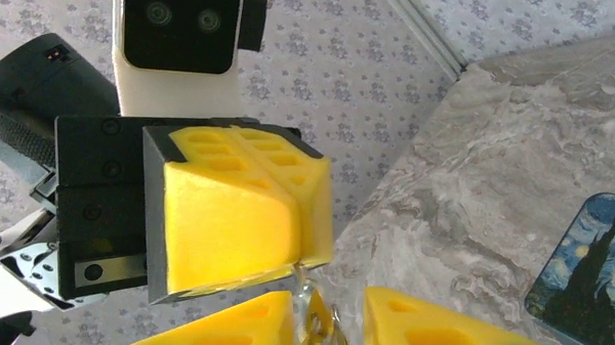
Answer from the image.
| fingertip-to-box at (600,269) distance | 30.4 cm |
